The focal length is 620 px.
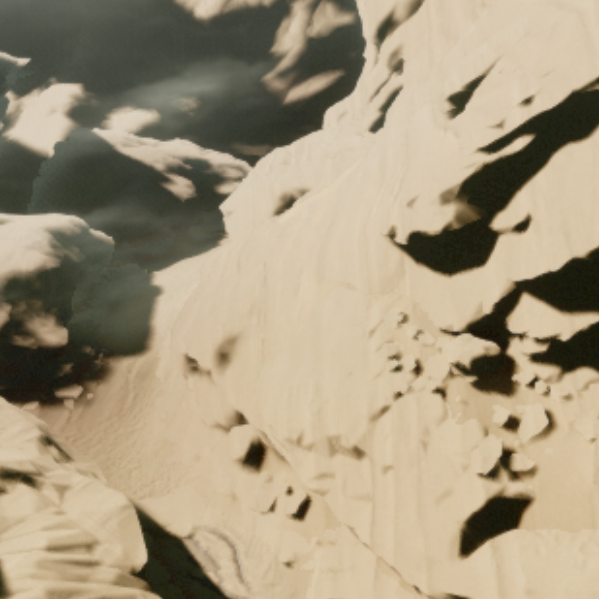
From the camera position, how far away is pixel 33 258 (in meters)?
32.1

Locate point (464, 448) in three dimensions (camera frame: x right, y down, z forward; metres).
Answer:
(4.31, 3.97, 15.92)

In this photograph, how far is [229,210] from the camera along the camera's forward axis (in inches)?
1497

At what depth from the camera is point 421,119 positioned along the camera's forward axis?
24120mm

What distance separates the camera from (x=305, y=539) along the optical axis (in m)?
18.3

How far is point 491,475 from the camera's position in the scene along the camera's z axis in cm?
1526

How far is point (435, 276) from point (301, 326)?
517 cm

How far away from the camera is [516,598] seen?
43.1ft

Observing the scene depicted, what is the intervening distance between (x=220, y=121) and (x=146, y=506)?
66354mm

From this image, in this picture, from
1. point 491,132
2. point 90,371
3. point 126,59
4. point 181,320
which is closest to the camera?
point 491,132

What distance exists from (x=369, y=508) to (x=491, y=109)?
38.1ft

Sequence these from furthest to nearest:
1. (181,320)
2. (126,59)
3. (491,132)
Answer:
1. (126,59)
2. (181,320)
3. (491,132)

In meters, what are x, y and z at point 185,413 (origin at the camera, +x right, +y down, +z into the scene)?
(-4.69, 4.78, 24.95)

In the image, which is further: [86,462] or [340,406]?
[86,462]

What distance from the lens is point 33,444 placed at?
18.2 m

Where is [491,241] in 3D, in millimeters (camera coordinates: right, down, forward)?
(5435, -1529, 18054)

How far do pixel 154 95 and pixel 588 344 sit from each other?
3003 inches

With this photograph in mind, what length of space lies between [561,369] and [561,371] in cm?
5

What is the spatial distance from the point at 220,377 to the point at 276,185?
44.0 ft

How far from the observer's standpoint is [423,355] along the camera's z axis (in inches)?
718

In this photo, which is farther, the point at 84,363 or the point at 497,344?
the point at 84,363

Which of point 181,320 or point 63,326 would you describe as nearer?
point 181,320

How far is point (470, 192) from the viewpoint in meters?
18.0
